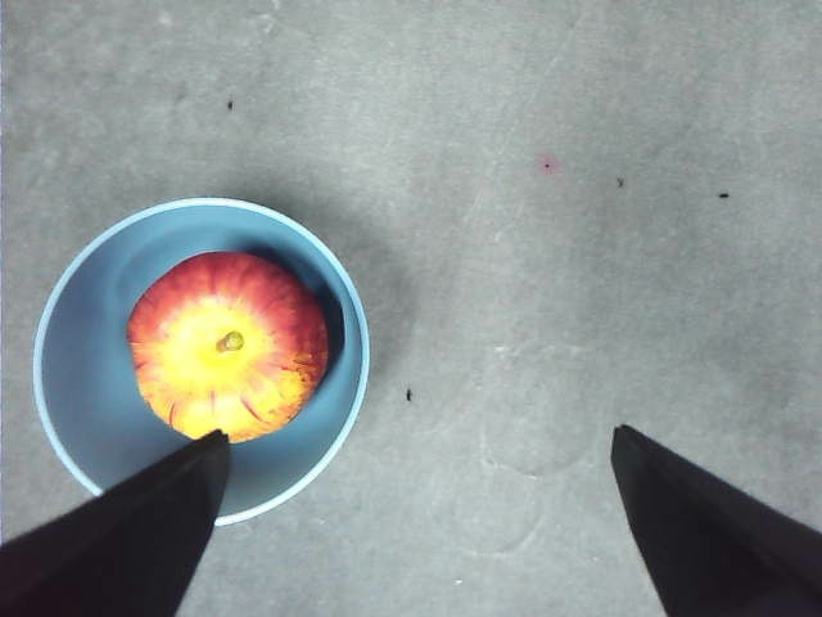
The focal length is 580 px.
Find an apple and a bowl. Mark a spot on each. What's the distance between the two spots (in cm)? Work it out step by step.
Apple: at (226, 330), depth ≈ 20.7 cm
Bowl: at (104, 431), depth ≈ 22.4 cm
Offset across the image ≈ 6.5 cm
Depth offset = 22.4 - 20.7 = 1.7 cm
Straight-line distance = sqrt(offset across the image^2 + depth offset^2) = sqrt(6.5^2 + 1.7^2) = 6.7 cm
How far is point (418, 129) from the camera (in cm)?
29.2
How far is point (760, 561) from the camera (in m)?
0.076
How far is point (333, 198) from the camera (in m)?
0.284
